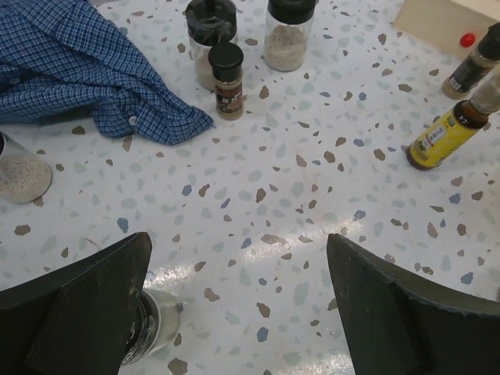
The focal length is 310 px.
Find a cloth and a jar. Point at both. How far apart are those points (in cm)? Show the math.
Cloth: at (66, 58), depth ≈ 39.6 cm
Jar: at (289, 19), depth ≈ 38.4 cm
Offset across the image ≈ 29.5 cm
Depth offset = 39.6 − 38.4 = 1.2 cm
Distance = √(offset across the image² + depth offset²) = √(29.5² + 1.2²) = 29.5 cm
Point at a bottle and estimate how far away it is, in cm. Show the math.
Position in the image: (454, 129)
Opposite edges: (448, 111), (470, 137)
Size in pixels = √((470 − 448)² + (137 − 111)²) = 34 px
Actual size ≈ 3.7 cm
Distance from the camera = focal length × actual size / size in pixels = 310 × 3.7 / 34 = 33.7 cm
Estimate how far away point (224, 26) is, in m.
0.357
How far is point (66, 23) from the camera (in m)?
0.379
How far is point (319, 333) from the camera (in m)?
0.339
